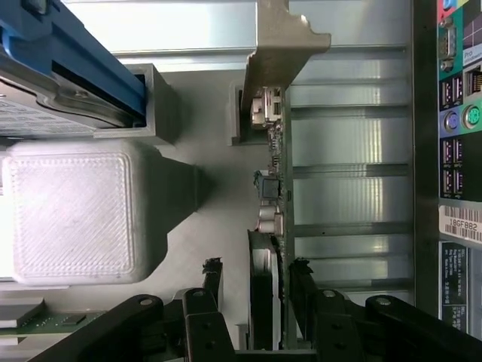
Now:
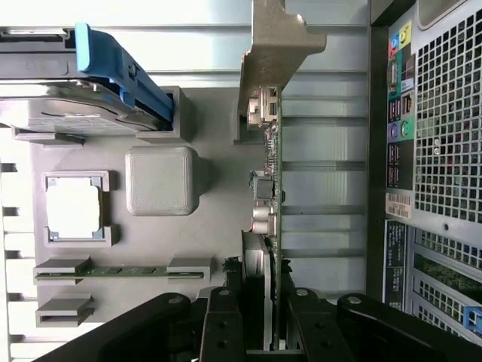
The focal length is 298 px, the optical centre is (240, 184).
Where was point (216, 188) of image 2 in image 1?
[211, 203]
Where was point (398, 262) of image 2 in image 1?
[459, 298]
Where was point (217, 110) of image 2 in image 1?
[209, 100]
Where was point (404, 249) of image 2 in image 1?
[466, 281]
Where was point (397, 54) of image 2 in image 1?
[454, 15]
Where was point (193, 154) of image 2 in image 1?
[150, 155]
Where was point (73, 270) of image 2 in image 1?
[14, 324]
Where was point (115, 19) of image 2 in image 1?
out of view
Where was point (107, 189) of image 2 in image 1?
hidden
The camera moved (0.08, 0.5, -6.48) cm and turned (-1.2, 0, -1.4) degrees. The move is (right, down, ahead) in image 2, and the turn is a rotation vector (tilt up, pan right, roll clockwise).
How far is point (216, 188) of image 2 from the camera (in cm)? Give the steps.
Match in image 1: (211, 203)
Lens distortion: small
Without the rotation = (211, 203) rotated by (1.2, 0, 1.4) degrees = (211, 196)
Shift in y = 196 - 188 = 8 px, too small to triangulate
Depth: about 26.1 cm
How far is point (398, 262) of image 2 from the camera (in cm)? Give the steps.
Match in image 1: (459, 298)
Lens distortion: small
Without the rotation = (459, 298) rotated by (1.2, 0, 1.4) degrees = (455, 296)
Shift in x = 455 - 398 = 57 px
Pixels from centre = 455 - 240 = 215 px
Depth = (focal length * move right - pixels from centre * move ahead) / shift = (298 * 0.08 - 215 * (-6.48)) / 57 = (23.84 - (-1393.2)) / 57 = 1417.04 / 57 = 24.9 cm
